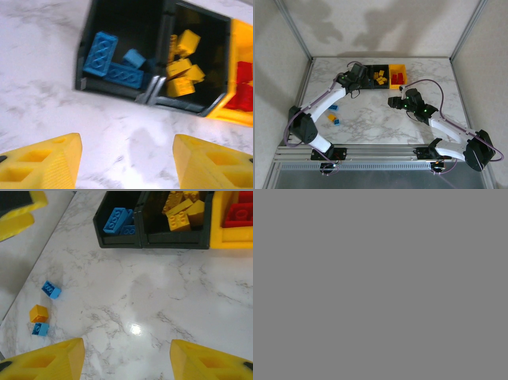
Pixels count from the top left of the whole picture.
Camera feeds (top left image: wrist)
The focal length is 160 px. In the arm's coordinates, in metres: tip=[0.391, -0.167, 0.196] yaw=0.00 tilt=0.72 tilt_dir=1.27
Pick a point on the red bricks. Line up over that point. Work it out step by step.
Red bricks: at (243, 90)
Going straight down, the gripper lands at: (101, 127)
Error right in the image: about 0.265 m
Error up in the image: about 0.071 m
Image right, in the arm's axes = (cos(yaw), sin(yaw)) = (cos(0.00), sin(0.00)) = (1.000, 0.000)
Image up, in the arm's axes = (-sin(yaw), cos(yaw)) = (0.000, 1.000)
Move = error right * image right + error up * image up = 0.265 * (1.000, 0.000) + 0.071 * (0.000, 1.000) = (0.265, 0.071) m
Goal = tip + move = (0.391, -0.167) + (0.265, 0.071) = (0.656, -0.096) m
Distance to move = sqrt(0.265^2 + 0.071^2) = 0.274 m
Lined up before the move (within 0.02 m)? 0.274 >= 0.02, so no
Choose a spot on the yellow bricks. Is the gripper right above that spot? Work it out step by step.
Yellow bricks: at (183, 67)
Going straight down, the gripper lands at: (101, 127)
Error right in the image: about 0.144 m
Error up in the image: about 0.111 m
Image right, in the arm's axes = (cos(yaw), sin(yaw)) = (cos(0.00), sin(0.00)) = (1.000, 0.000)
Image up, in the arm's axes = (-sin(yaw), cos(yaw)) = (0.000, 1.000)
Move = error right * image right + error up * image up = 0.144 * (1.000, 0.000) + 0.111 * (0.000, 1.000) = (0.144, 0.111) m
Goal = tip + move = (0.391, -0.167) + (0.144, 0.111) = (0.535, -0.056) m
Distance to move = sqrt(0.144^2 + 0.111^2) = 0.182 m
Lined up (within 0.02 m)? 0.182 >= 0.02, so no
